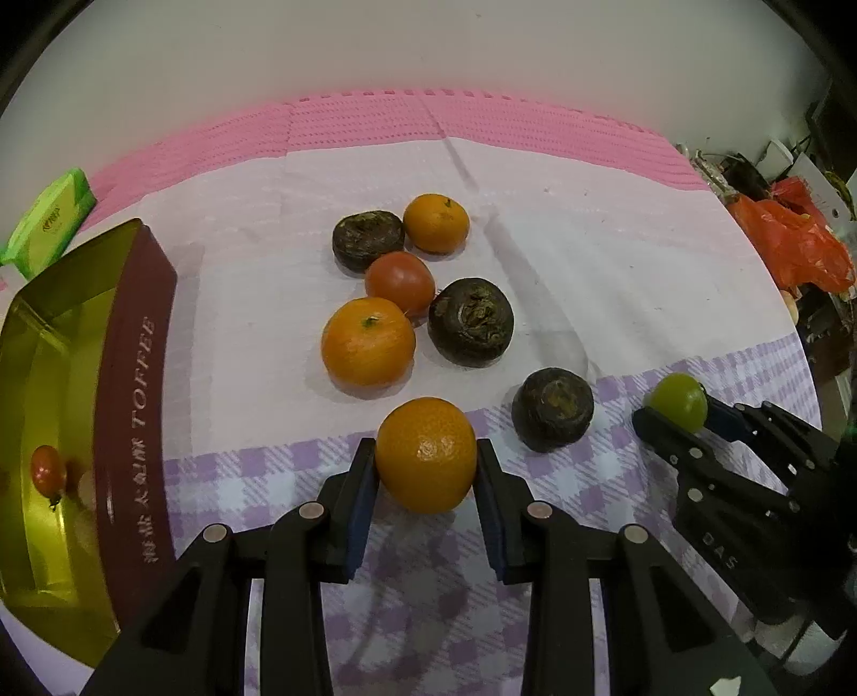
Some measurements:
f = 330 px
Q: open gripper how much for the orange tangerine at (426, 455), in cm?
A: 3.4 cm
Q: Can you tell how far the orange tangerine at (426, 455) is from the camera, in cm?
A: 10.1 cm
